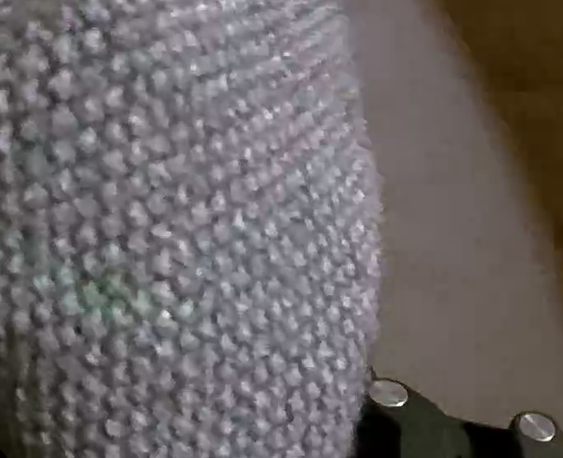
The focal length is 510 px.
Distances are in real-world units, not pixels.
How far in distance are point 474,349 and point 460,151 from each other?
51.5 cm

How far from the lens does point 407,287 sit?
1.25 m

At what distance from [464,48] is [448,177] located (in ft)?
1.08

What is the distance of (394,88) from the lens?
3.913 feet

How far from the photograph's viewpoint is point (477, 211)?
1244 millimetres

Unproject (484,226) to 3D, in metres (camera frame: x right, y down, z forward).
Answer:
(0.526, 0.002, 1.251)

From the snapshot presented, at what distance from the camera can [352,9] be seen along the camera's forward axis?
116.9cm

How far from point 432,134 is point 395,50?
22.3 cm

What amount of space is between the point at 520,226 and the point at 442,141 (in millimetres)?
319

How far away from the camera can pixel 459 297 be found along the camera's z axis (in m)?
1.27

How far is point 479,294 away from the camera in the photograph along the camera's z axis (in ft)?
4.17

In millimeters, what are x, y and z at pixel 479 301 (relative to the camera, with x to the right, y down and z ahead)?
(525, 195, 1272)

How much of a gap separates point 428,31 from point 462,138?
0.28 meters

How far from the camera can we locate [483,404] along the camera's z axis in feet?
4.26

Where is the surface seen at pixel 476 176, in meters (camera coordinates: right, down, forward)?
(0.501, -0.122, 1.233)

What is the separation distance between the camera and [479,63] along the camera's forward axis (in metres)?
1.21

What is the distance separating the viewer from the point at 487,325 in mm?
1280
